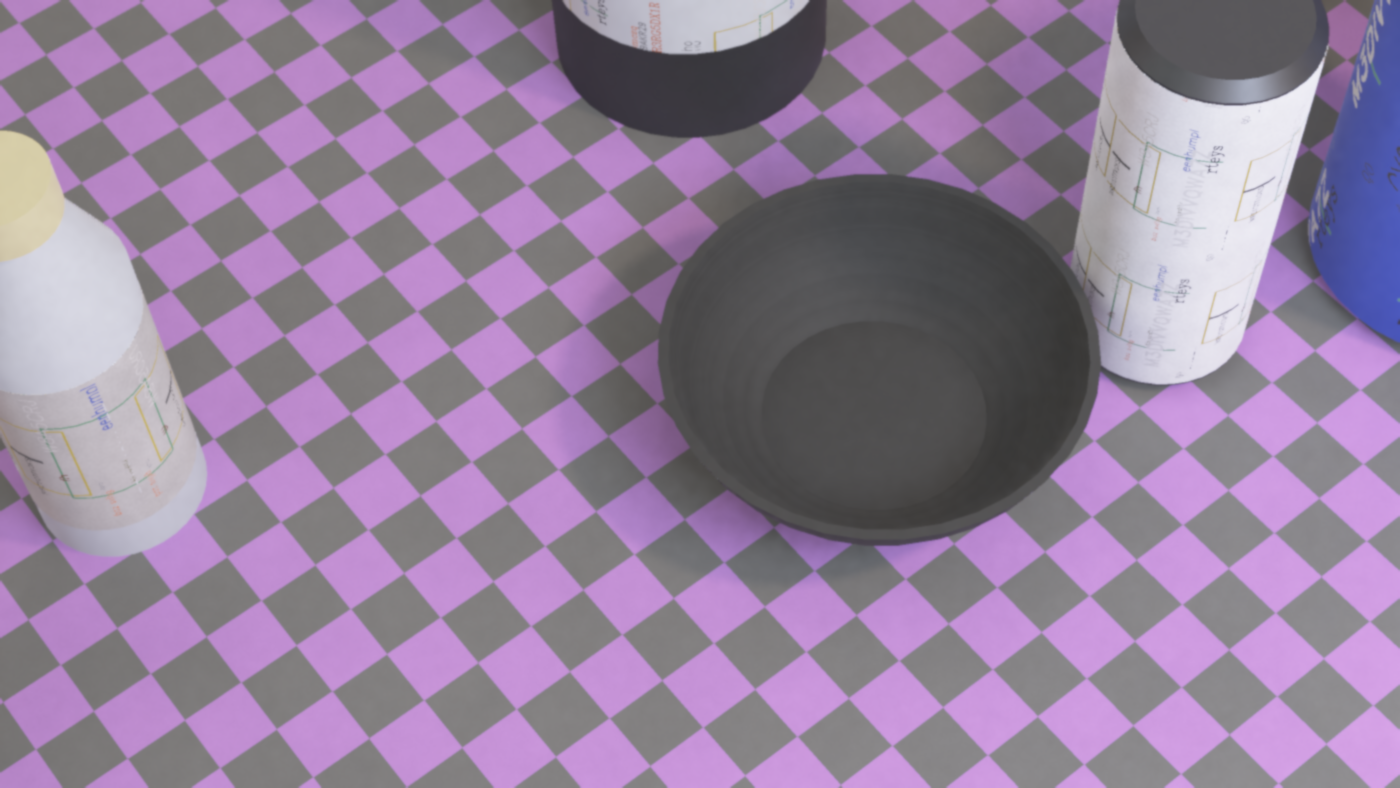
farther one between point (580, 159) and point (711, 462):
Point (580, 159).
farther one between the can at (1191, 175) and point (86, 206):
Point (86, 206).
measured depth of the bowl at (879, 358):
69.5 cm.
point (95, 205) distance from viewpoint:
73.8 cm.
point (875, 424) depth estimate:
68.2 cm.
